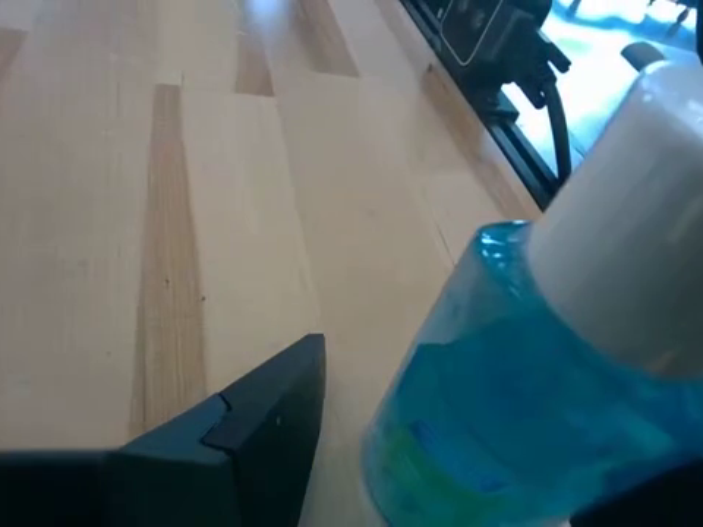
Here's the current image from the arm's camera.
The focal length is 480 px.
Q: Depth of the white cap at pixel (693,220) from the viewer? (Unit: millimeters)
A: 43 mm
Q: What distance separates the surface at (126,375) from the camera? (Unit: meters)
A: 0.105 m
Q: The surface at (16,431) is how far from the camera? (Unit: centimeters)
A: 9.3 cm
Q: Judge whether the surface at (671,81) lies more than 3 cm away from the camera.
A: yes
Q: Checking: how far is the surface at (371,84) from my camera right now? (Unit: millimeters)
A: 221 mm
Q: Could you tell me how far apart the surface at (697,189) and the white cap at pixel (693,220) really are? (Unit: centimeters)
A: 0.3 cm
